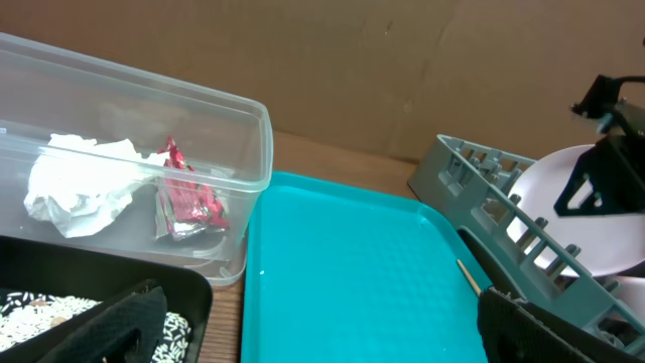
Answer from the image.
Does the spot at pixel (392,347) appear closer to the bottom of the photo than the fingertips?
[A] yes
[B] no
A
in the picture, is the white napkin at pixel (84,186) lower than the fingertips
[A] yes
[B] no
B
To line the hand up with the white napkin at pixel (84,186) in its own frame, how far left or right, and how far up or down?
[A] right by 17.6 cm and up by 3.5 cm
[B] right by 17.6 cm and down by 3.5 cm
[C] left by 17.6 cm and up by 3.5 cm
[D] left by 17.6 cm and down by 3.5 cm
D
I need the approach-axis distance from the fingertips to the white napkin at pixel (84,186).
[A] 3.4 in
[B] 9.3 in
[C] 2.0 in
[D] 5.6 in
D
